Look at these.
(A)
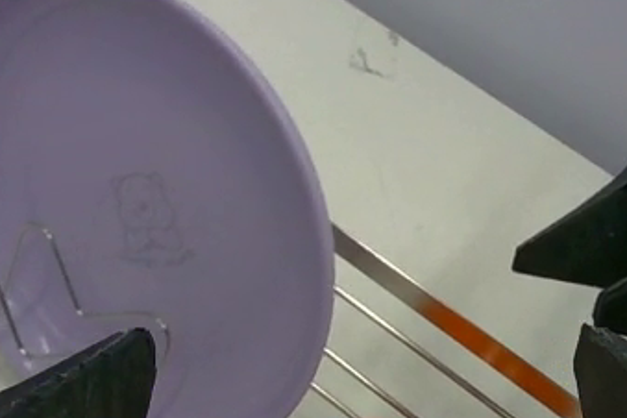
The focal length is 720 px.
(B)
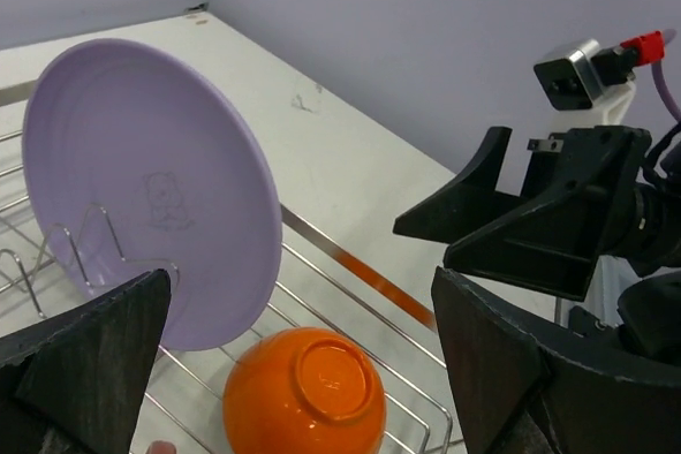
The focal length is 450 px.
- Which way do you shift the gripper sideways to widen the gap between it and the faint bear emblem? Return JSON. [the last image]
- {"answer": "right"}
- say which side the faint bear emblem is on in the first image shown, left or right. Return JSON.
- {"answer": "left"}
